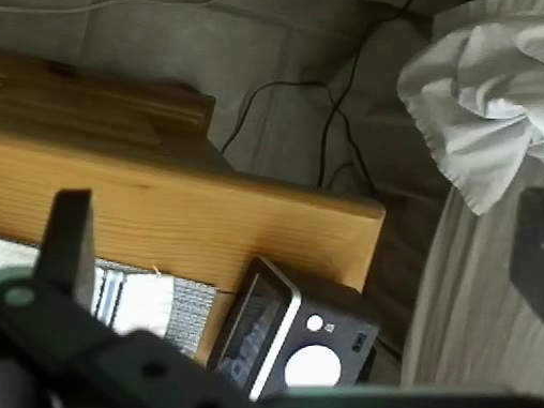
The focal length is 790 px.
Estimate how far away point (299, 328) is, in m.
0.532
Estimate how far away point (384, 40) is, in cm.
109.6
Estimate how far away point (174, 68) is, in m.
1.236
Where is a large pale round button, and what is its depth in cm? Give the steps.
Position in the image: (313, 363)
Opposite edges: (285, 366), (340, 364)
Size in pixels = sqrt((340 - 285)^2 + (366 - 364)^2) = 55 px
Real size: about 3.9 cm
Depth = focal length * real size / size in pixels = 790 * 3.9 / 55 = 56.0 cm
